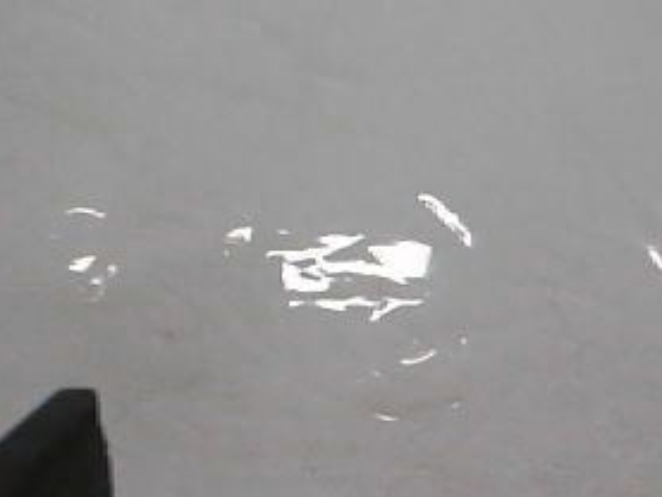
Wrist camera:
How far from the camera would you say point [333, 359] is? 231 mm
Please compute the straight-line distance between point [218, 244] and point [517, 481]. 78 mm
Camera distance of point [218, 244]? 224 mm
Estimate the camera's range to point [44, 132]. 214 mm
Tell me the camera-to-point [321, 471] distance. 232 mm
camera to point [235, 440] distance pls 227 mm
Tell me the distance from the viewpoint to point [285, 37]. 224 mm
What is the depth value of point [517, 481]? 242 mm
